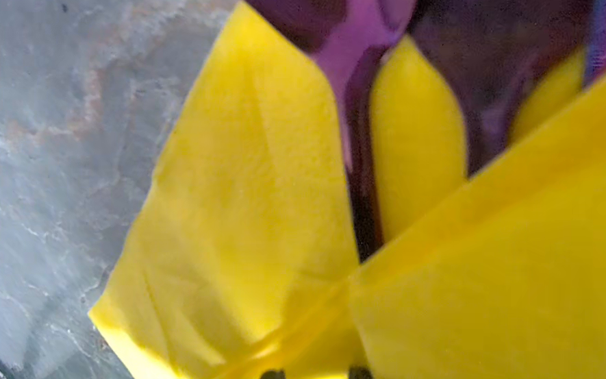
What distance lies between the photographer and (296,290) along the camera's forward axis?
3.80 inches

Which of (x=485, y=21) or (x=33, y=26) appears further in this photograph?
(x=33, y=26)

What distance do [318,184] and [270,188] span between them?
12mm

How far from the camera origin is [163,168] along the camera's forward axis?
106mm

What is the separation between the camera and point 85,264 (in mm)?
174

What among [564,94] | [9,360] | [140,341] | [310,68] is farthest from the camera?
[9,360]

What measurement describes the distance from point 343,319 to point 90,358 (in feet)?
0.561

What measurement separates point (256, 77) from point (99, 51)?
0.173ft

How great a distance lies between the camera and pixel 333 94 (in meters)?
0.068

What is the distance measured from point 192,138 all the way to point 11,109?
0.098 m

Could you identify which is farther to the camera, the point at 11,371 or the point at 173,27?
the point at 11,371

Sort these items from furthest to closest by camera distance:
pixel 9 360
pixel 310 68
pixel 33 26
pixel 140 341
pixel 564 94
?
pixel 9 360 > pixel 140 341 > pixel 33 26 > pixel 310 68 > pixel 564 94

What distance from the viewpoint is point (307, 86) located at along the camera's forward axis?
0.235 feet

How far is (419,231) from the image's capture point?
0.216 feet

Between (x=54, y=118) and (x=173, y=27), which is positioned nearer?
(x=173, y=27)

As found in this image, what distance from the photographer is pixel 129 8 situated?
0.309ft

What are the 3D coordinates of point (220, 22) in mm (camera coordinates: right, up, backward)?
(-15, 28, -81)

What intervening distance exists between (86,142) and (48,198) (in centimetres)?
5.0

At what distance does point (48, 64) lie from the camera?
12.6 cm

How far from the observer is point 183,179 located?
10.2cm

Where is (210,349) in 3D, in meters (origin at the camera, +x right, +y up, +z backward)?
(-0.024, -0.039, -0.130)

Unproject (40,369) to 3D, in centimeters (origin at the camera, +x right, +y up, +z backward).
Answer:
(-15.6, -9.8, -29.2)

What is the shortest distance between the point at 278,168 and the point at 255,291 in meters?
0.033
